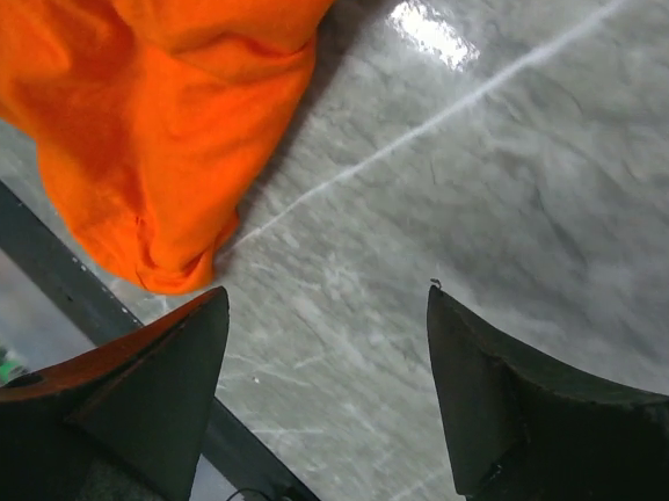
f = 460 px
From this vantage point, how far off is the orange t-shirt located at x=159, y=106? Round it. The orange t-shirt located at x=159, y=106 sits about 0.20 m away.
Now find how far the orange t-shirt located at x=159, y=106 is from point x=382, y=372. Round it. Straight line: 0.16 m.
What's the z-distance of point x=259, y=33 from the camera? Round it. Close to 0.13 m.
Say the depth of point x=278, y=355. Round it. About 0.28 m from the camera.
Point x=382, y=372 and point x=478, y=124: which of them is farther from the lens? Point x=382, y=372 is farther.
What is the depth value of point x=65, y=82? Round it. That's 0.20 m.
